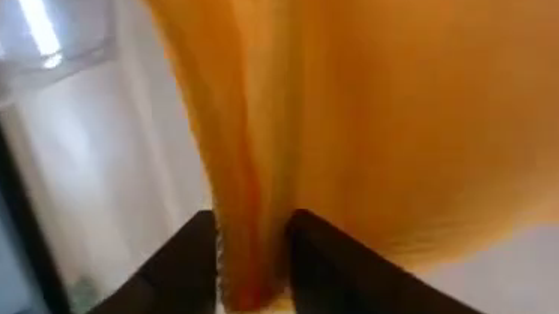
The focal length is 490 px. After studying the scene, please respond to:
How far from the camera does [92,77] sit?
22.3 cm

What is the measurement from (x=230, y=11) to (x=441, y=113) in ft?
0.190

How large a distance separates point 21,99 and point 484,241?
252 mm

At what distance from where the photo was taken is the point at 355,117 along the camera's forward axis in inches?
5.32

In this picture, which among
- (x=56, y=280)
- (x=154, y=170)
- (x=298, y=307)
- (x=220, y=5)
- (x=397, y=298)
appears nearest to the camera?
(x=397, y=298)

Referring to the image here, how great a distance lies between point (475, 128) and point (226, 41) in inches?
2.52

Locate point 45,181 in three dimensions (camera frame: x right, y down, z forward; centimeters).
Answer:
(-14.9, 1.5, 29.3)

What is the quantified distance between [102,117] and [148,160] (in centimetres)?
3.3

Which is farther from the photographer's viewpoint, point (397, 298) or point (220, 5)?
point (220, 5)

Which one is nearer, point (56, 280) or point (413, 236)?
point (413, 236)

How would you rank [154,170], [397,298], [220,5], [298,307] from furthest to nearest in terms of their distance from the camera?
[154,170] > [220,5] > [298,307] > [397,298]

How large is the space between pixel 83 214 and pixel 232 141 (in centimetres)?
21.0

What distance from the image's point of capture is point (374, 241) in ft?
0.470

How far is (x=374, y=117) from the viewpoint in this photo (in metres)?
0.134

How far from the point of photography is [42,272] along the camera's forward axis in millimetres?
337

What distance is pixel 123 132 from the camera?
0.226 m

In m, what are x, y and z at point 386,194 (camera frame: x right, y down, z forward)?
(0.029, 0.010, 0.139)

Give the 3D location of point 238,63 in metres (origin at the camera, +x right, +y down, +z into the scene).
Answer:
(-0.010, -0.022, 0.115)

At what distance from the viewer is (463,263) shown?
156mm

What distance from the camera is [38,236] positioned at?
32.8 cm

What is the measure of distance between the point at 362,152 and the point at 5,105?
247mm

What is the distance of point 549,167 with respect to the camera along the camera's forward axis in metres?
0.122

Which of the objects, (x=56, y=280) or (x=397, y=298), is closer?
(x=397, y=298)
